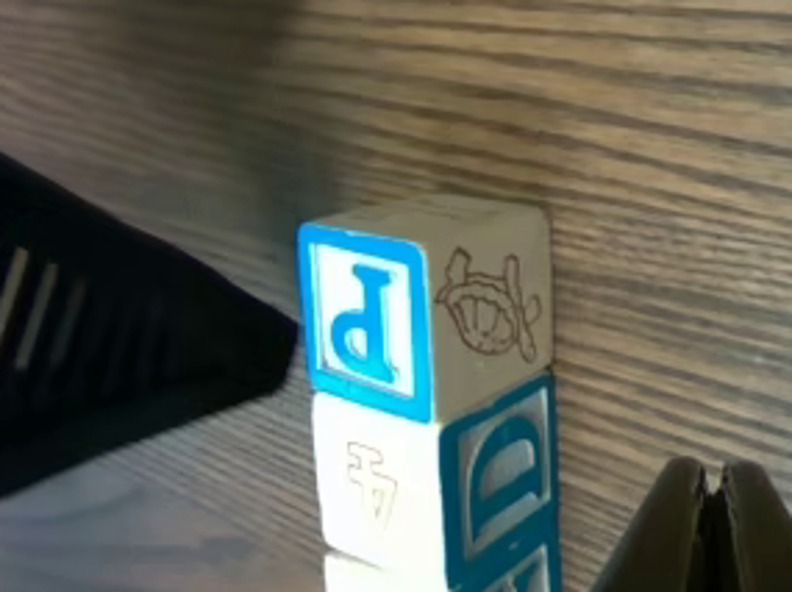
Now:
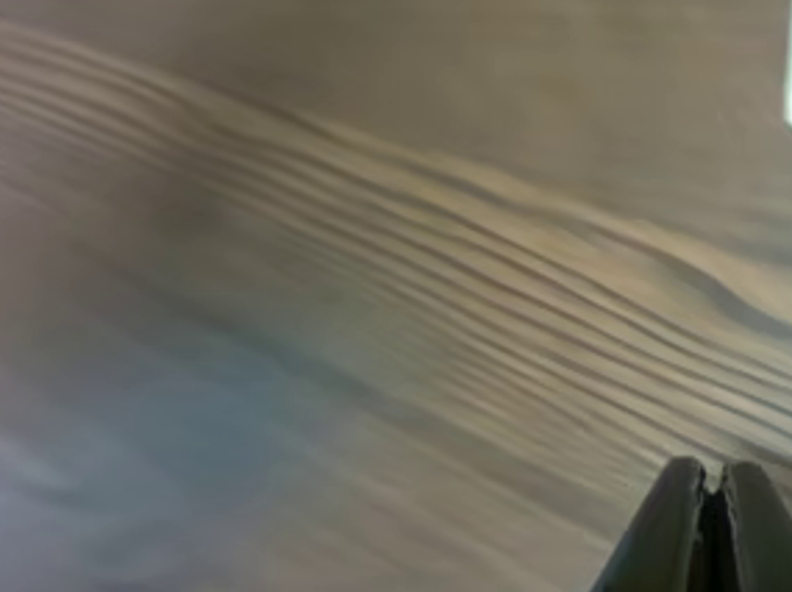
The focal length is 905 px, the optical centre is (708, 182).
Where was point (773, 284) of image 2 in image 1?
out of view
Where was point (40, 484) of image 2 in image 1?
out of view
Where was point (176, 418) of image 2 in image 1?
out of view
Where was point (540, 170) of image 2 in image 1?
out of view
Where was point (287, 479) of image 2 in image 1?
hidden
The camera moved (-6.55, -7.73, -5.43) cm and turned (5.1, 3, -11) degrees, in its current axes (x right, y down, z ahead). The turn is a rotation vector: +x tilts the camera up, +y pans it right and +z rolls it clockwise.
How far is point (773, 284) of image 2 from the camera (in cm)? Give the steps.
Match in image 1: out of view, so can't triangulate
Estimated depth ≈ 21.9 cm
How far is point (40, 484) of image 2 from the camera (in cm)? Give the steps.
Match in image 1: out of view, so can't triangulate
Estimated depth ≈ 36.4 cm
